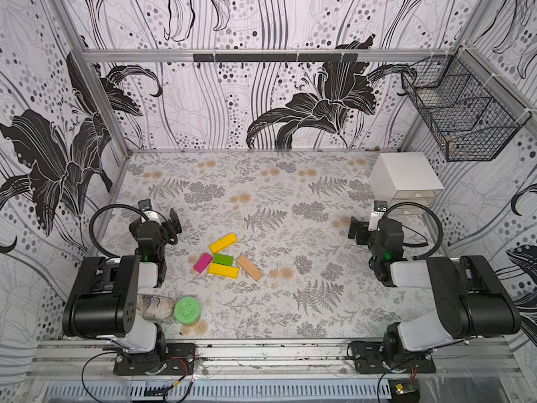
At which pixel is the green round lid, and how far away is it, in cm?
(187, 310), 79.1 cm
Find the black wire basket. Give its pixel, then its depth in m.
(465, 108), 0.908 m
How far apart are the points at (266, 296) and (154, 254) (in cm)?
34.9
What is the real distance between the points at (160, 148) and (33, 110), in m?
0.56
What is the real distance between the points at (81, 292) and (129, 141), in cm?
87.0
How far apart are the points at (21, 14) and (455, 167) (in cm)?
131.7
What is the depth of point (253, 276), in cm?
89.1
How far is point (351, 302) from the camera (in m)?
0.84
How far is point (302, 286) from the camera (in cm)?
87.7
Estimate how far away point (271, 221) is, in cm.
101.8
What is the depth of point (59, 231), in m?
0.86
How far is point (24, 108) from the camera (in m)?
0.72
